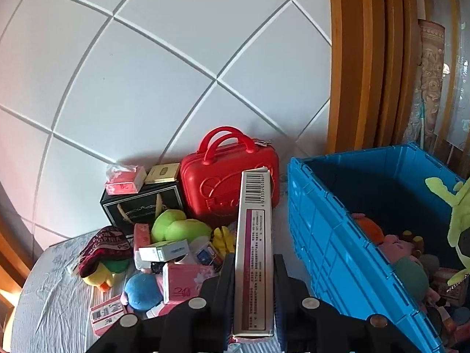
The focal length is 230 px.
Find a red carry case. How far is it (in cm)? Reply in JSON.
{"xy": [210, 172], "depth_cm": 61.7}
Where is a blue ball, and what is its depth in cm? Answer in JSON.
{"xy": [141, 288], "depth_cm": 47.9}
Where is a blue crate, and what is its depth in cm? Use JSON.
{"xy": [381, 184], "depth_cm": 57.9}
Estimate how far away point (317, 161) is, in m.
0.486
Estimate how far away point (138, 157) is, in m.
0.705
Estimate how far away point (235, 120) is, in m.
0.770
